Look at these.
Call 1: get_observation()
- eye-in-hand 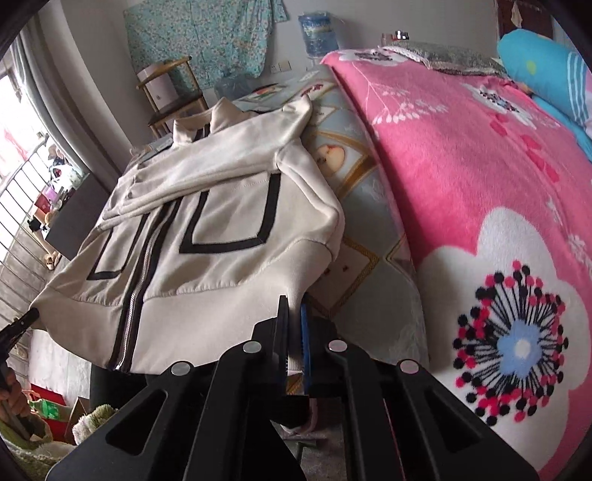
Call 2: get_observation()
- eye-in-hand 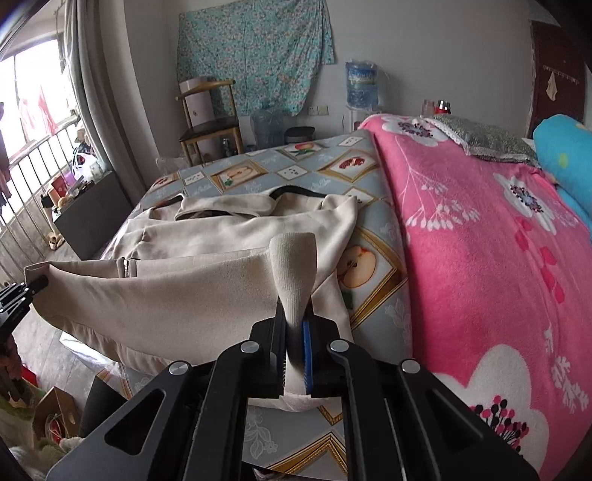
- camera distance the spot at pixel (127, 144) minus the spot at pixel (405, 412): 134 centimeters
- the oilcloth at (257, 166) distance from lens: 60 centimeters
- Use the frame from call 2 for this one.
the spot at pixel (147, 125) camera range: 134 centimeters
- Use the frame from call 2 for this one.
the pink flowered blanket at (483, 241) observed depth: 28 centimeters
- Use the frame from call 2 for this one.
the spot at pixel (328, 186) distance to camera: 47 centimeters
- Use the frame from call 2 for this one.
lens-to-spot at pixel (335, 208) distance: 39 centimeters
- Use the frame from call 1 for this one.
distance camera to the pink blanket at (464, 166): 21 centimeters
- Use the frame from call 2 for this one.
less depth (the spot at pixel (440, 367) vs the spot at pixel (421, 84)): the spot at pixel (440, 367)
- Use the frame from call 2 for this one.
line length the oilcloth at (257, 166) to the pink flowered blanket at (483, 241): 55 centimeters
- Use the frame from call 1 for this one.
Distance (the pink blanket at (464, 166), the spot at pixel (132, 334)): 43 centimeters
